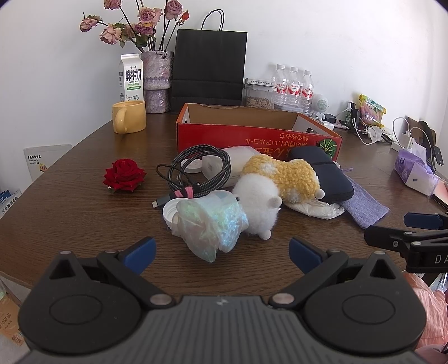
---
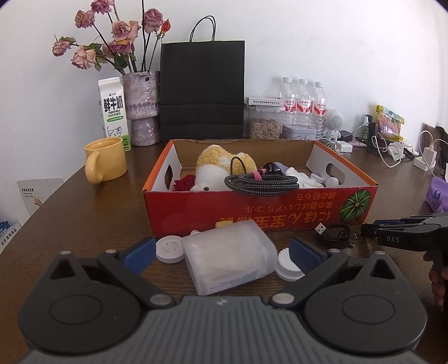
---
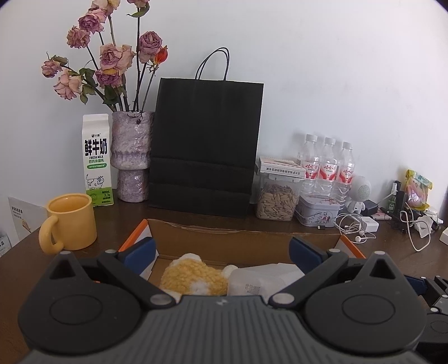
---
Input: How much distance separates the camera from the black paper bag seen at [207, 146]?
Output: Maybe 48.0 cm.
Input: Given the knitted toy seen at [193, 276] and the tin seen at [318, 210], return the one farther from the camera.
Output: It's the tin.
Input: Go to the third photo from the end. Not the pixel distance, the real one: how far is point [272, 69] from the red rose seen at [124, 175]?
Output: 76.7 cm
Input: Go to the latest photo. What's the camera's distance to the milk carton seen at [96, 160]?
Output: Depth: 44.4 cm.
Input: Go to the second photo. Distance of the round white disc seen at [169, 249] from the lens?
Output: It's 23.5 cm away.
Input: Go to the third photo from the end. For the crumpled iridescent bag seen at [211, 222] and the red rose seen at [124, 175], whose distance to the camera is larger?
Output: The red rose is further.
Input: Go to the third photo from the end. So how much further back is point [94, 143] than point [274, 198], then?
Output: 23.4 cm farther.
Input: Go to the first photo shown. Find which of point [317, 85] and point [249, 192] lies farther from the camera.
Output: The more distant is point [317, 85].
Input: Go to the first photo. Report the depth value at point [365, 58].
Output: About 70.9 cm from the camera.
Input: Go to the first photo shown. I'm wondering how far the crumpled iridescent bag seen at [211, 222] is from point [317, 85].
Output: Close to 90.7 cm.
